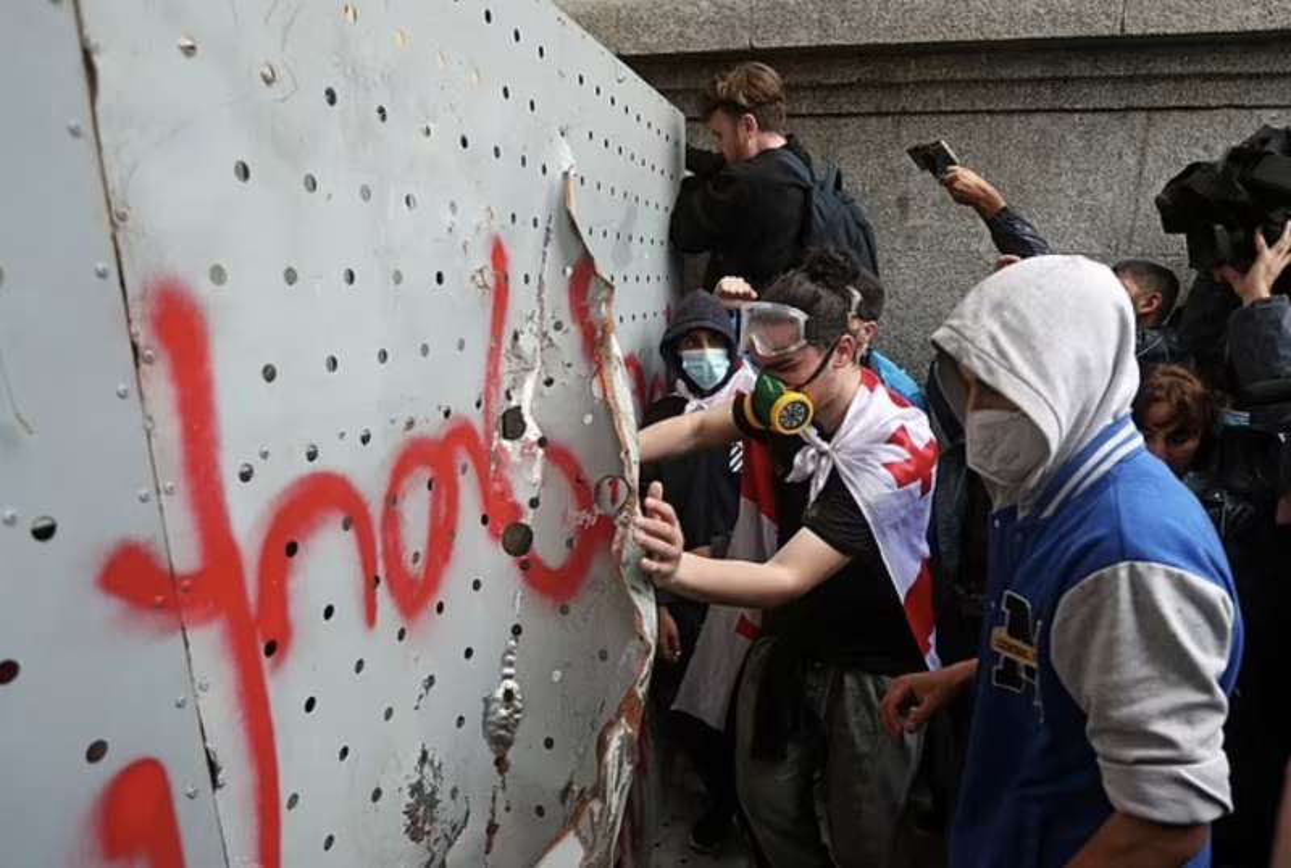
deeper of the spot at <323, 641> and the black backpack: The black backpack.
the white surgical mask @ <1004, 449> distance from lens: 1.51 m.
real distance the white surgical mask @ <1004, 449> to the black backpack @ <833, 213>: 1.43 m.
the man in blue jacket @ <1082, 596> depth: 1.39 m.
